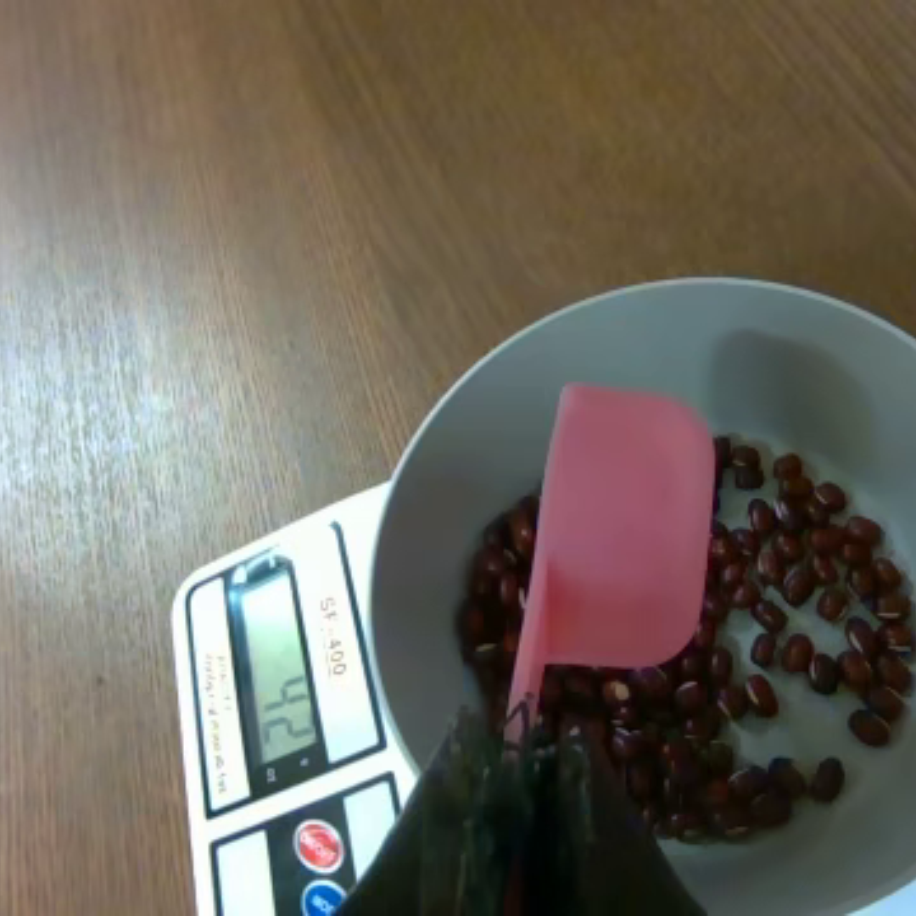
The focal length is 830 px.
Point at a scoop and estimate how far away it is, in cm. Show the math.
Location: (627, 499)
Edge pixels: (603, 666), (645, 392)
Apparent size = sqrt((645 - 603)**2 + (666 - 392)**2) = 277 px
Actual size ~ 4.0 cm
Depth = focal length * actual size / apparent size = 830 * 4.0 / 277 = 12.0 cm
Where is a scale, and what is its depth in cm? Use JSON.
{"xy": [298, 767], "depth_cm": 21.4}
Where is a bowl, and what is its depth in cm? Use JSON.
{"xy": [807, 380], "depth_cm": 17.9}
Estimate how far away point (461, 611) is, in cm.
17.8
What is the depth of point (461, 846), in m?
0.064
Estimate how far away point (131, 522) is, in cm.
28.5
